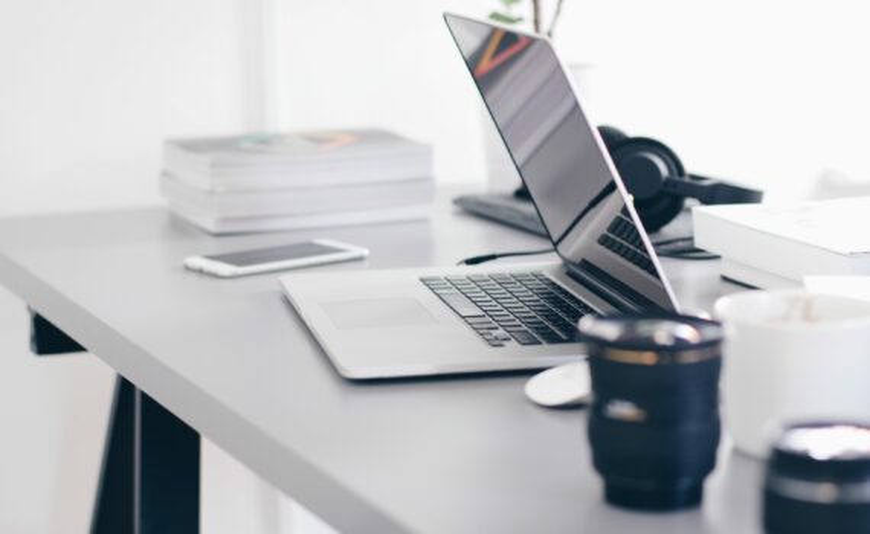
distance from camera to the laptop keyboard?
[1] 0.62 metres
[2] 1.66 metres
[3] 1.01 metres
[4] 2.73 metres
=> 2
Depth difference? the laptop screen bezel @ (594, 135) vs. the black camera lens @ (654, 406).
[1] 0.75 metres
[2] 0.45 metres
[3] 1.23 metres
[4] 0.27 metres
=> 4
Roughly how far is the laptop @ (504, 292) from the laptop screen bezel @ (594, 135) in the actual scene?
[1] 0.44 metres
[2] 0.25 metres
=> 2
